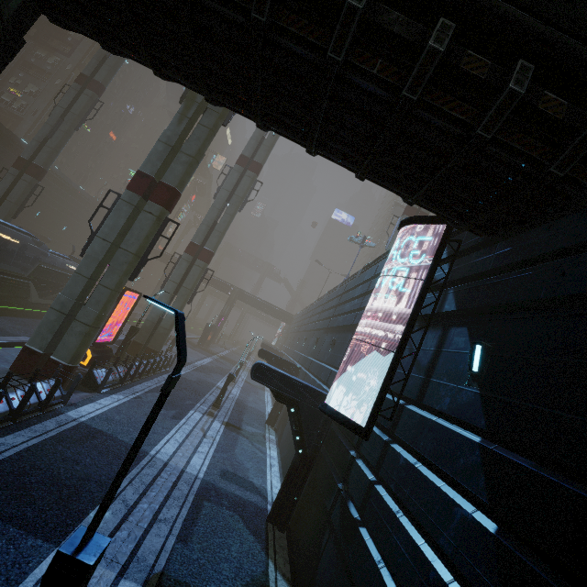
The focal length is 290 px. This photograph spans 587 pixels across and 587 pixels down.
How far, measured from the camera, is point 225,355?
50531 mm

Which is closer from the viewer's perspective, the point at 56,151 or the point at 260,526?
the point at 260,526

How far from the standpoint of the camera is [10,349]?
1410 centimetres

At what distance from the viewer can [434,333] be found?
25.2ft

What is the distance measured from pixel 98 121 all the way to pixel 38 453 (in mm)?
67937

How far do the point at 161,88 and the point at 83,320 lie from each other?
8380 cm

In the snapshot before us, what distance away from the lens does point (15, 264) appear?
22.5 m

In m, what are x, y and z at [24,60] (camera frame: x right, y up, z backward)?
(-41.70, 36.02, -45.47)

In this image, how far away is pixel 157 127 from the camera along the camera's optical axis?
7188 centimetres

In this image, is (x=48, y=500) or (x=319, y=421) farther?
(x=319, y=421)

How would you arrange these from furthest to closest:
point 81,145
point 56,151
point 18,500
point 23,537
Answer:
point 81,145
point 56,151
point 18,500
point 23,537

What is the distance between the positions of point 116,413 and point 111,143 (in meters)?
65.9

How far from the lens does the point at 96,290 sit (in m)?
12.9

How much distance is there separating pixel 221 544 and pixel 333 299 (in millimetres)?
18286

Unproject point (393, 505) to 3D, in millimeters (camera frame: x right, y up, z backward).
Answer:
(1979, -4222, -5836)

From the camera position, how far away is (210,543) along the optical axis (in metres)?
8.33

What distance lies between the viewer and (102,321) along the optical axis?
13.0 m

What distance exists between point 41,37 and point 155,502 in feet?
228

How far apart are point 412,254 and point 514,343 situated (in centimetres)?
678

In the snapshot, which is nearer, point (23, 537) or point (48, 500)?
point (23, 537)

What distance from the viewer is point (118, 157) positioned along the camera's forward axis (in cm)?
6962

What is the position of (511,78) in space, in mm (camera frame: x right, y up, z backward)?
(3230, 3189, -4352)

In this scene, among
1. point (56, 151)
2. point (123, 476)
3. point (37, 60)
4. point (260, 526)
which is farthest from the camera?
point (37, 60)
